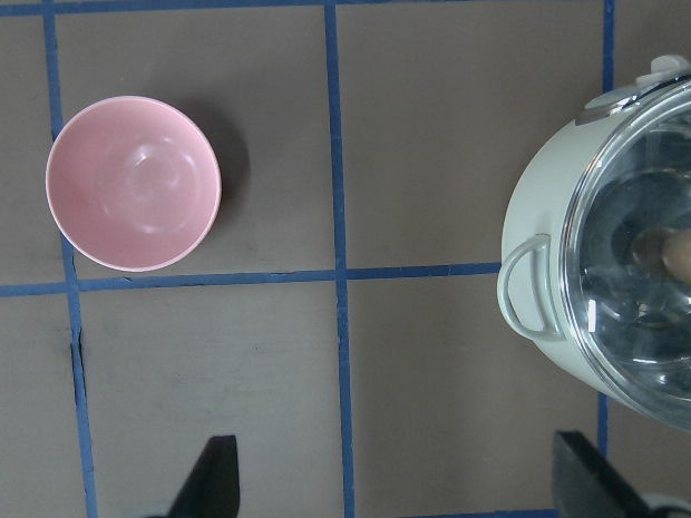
The camera sees the surface at column 427, row 135 at a depth of 45.3 centimetres.
From the viewpoint of this photo, the surface at column 32, row 300 is 46.5 centimetres away.
The distance between the lens and the surface at column 221, row 264 is 46.3 centimetres.
The camera sees the surface at column 184, row 124 at a depth of 40.1 centimetres.
Along the camera's viewing axis, the surface at column 156, row 134 is 43.2 centimetres out.
A string stretched from the surface at column 184, row 124 to the surface at column 427, row 135 would measure 20.4 centimetres.
